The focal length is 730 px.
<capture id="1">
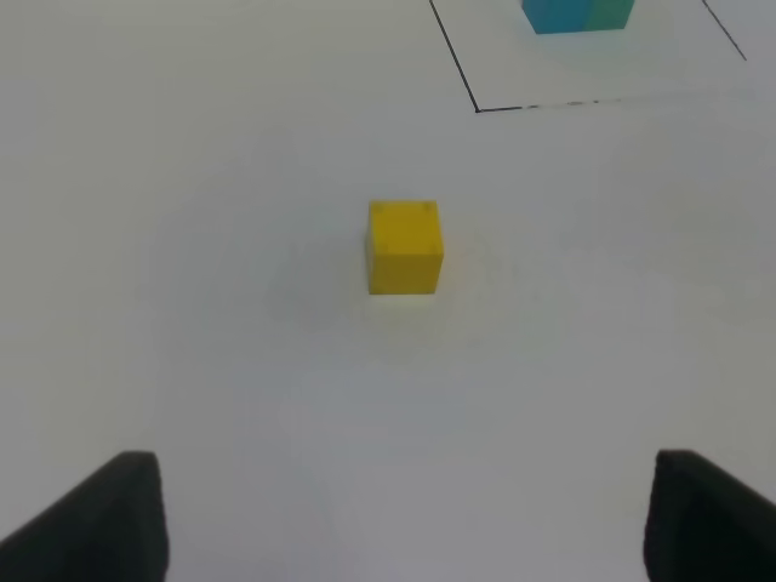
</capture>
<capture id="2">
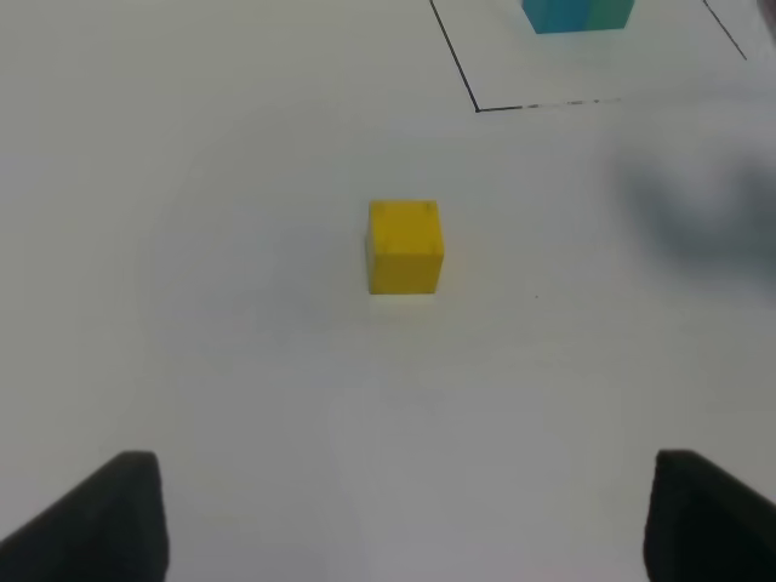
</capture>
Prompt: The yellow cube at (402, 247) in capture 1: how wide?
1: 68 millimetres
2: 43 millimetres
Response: 2

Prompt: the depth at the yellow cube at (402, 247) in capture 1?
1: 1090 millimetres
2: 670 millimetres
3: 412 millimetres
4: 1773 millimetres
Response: 3

